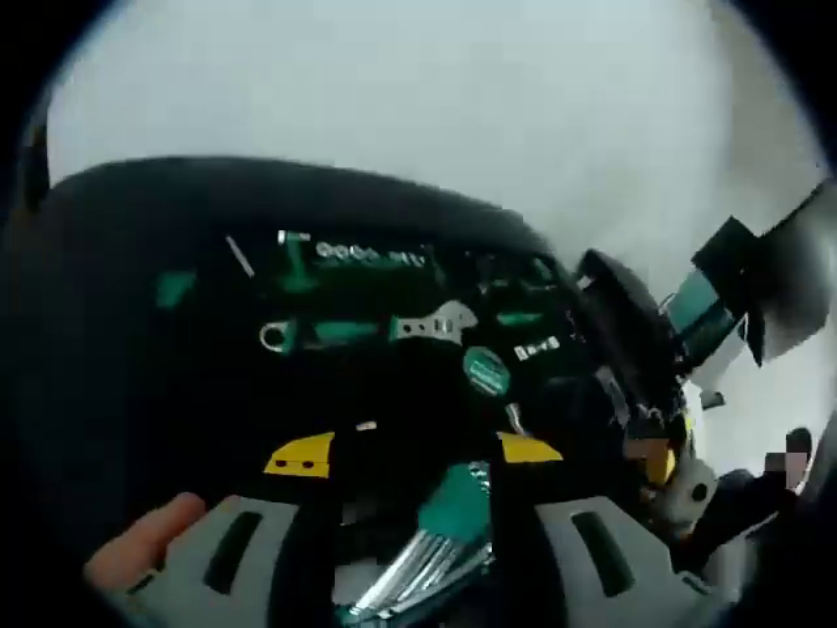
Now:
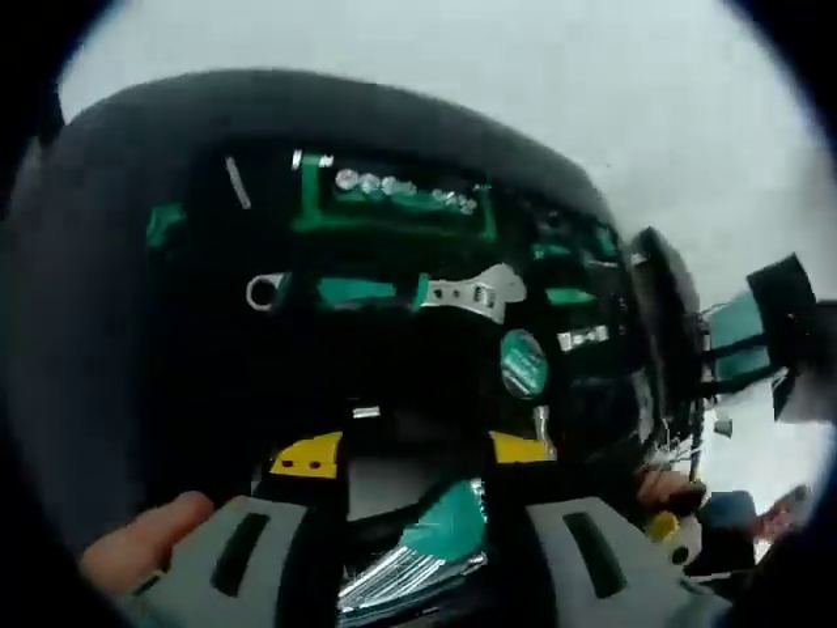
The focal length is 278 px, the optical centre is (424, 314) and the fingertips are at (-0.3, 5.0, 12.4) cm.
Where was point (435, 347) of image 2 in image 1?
[413, 365]
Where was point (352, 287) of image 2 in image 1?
[342, 328]
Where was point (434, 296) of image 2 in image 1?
[404, 330]
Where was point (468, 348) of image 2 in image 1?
[440, 366]
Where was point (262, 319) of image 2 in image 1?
[273, 356]
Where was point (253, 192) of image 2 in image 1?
[253, 263]
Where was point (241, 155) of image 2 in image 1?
[237, 235]
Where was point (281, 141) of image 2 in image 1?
[266, 223]
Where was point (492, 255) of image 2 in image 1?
[444, 295]
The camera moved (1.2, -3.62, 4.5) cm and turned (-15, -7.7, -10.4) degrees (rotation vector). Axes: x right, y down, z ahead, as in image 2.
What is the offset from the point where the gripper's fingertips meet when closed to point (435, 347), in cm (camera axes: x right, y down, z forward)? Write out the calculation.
In image 1: (413, 365)
Lens distortion: small
Corrected for the turn = (413, 365) rotated by (15, 7.7, 10.4) degrees = (448, 293)
Shift in y = 293 - 347 = -54 px
Pixels from centre = 293 - 314 = -21 px
Depth = (focal length * move down - pixels from centre * move ahead) / shift = (278 * (-3.62) - (-21) * 4.5) / (-54) = (-1006.36 - (-94.5)) / (-54) = -911.86 / (-54) = 16.9 cm
Right of the camera = (x - centre x) * depth / focal length = (435 - 424) * 16.9 / 278 = 0.7 cm
Down from the camera = (y - centre y) * depth / focal length = (347 - 314) * 16.9 / 278 = 2.0 cm
Offset = (right, down, depth) - fingertips = (0.7, 2.0, 16.9) - (-0.3, 5.0, 12.4) = (1.0, -3.0, 4.5) cm
Would closing now pinch that exact spot? no
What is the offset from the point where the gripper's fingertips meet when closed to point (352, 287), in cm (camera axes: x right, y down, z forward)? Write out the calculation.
In image 1: (342, 328)
Lens distortion: small
Corrected for the turn = (342, 328) rotated by (15, 7.7, 10.4) degrees = (385, 243)
Shift in y = 243 - 287 = -44 px
Pixels from centre = 243 - 314 = -71 px
Depth = (focal length * move down - pixels from centre * move ahead) / shift = (278 * (-3.62) - (-71) * 4.5) / (-44) = (-1006.36 - (-319.5)) / (-44) = -686.86 / (-44) = 15.6 cm
Right of the camera ≈ -4.2 cm
Down from the camera ≈ -1.6 cm
Offset = (right, down, depth) - fingertips = (-4.2, -1.6, 15.6) - (-0.3, 5.0, 12.4) = (-3.9, -6.6, 3.2) cm
Would closing now pinch that exact spot? no
